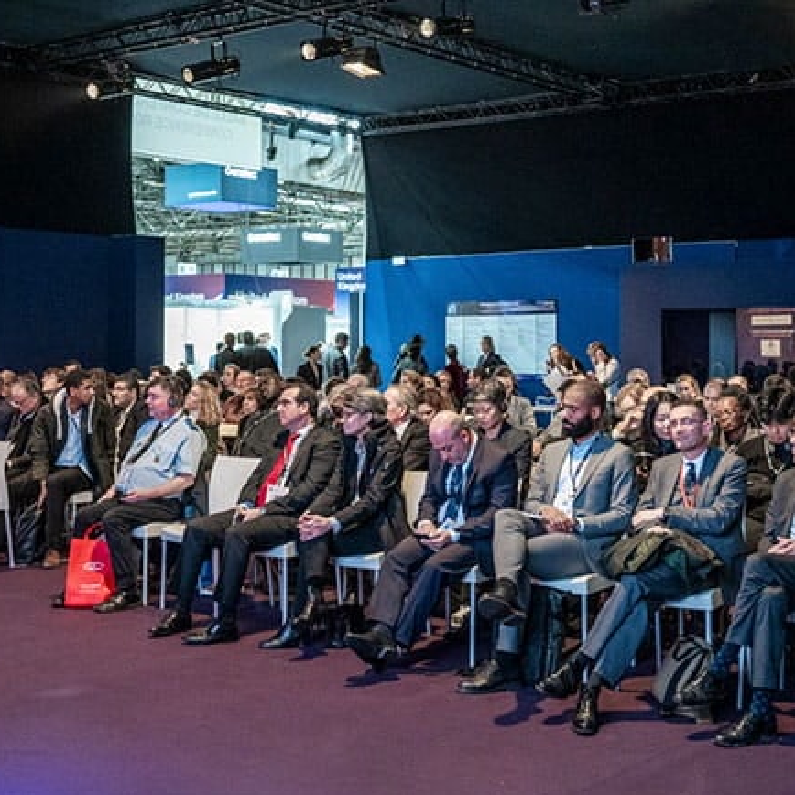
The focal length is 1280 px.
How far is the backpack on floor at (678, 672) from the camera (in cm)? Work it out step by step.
Edges: (688, 635), (688, 717)
Real span ≈ 33.4 cm
Span in pixels = 717 - 635 = 82 px
Distance from the camera = focal length * real span / span in pixels = 1280 * 33.4 / 82 = 521.4 cm
